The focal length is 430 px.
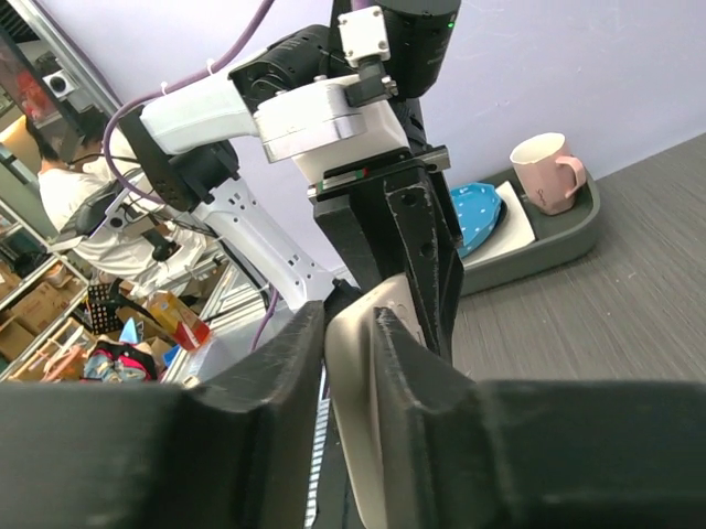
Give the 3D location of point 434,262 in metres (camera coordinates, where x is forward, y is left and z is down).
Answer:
(0.235, -0.043, -0.001)

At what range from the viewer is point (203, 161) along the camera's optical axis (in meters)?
0.50

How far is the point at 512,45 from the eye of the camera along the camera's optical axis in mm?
670

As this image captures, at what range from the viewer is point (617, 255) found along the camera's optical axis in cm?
56.8

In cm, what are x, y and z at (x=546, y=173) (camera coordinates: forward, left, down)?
(63.8, -28.5, -13.4)

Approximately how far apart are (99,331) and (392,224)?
3.65 m

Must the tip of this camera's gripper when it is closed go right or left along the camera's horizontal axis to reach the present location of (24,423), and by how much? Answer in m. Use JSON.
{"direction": "left", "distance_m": 0.022}

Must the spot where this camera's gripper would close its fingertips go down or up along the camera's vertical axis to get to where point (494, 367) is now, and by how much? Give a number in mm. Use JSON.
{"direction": "down", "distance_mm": 110}

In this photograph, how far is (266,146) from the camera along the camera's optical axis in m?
0.19

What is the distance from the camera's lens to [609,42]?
655 mm

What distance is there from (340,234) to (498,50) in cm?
59.4

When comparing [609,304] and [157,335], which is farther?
[157,335]

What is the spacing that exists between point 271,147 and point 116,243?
1.54 metres

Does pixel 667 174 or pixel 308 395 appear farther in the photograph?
pixel 667 174

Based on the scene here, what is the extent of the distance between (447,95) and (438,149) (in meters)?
0.56

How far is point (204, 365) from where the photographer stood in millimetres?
927

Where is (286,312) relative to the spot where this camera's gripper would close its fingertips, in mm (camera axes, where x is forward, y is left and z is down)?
(771, 143, 85)

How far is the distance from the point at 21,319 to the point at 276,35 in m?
3.80

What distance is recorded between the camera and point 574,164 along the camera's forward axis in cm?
60.7

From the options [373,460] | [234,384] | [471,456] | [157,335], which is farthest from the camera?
[157,335]

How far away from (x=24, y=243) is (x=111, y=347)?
1.87 metres

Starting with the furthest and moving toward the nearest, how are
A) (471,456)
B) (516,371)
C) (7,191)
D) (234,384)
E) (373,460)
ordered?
1. (7,191)
2. (516,371)
3. (373,460)
4. (234,384)
5. (471,456)

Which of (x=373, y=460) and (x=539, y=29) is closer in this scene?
(x=373, y=460)

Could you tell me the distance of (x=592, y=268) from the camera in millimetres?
572

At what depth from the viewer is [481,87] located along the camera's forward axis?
0.71m

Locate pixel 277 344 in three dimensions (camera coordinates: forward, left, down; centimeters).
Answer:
(10.4, 1.9, 1.9)

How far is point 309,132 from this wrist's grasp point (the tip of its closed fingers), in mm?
83
